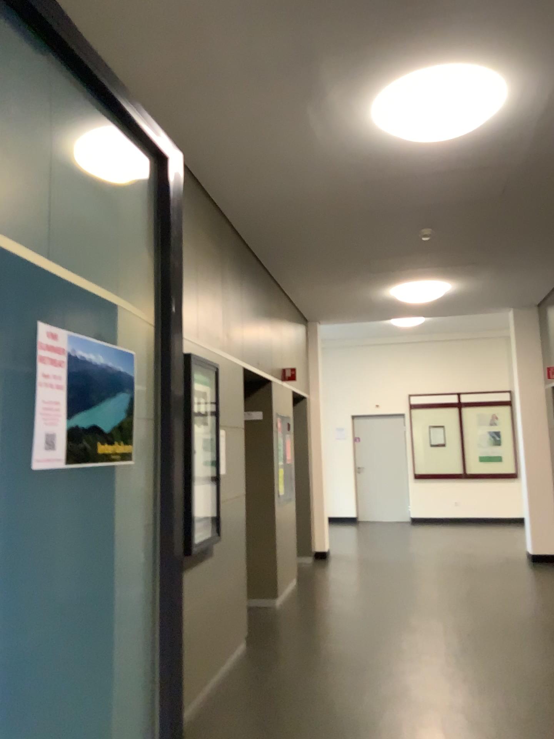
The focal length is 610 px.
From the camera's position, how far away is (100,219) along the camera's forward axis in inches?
62.1

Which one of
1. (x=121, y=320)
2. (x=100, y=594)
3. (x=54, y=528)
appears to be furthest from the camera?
(x=121, y=320)

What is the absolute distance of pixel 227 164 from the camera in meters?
3.61

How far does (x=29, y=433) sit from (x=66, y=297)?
1.07 feet

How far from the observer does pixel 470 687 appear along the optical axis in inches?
140

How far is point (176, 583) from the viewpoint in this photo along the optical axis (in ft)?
5.63

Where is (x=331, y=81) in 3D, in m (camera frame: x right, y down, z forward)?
(0.25, -1.32, 2.82)

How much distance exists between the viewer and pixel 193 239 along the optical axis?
12.6 feet

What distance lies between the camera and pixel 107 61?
8.48ft

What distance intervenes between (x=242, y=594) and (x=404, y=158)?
3248 millimetres

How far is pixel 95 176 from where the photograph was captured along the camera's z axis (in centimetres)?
246

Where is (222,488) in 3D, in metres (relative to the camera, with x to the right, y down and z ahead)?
(-0.38, 0.83, 4.18)

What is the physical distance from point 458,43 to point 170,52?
1.23 meters

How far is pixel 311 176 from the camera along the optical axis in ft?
12.3

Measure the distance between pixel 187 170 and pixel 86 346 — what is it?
249cm

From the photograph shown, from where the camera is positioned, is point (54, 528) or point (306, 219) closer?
point (54, 528)

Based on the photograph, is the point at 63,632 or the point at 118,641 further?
the point at 118,641

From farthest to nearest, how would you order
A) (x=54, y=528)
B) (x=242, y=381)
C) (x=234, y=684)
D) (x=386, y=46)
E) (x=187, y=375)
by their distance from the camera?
1. (x=242, y=381)
2. (x=234, y=684)
3. (x=187, y=375)
4. (x=386, y=46)
5. (x=54, y=528)

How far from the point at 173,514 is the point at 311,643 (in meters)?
3.08

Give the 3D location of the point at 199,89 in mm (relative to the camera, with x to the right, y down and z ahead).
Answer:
(-370, -1301, 2859)

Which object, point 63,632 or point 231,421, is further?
point 231,421

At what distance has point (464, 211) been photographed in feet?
14.3

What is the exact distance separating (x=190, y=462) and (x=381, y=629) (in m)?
2.44
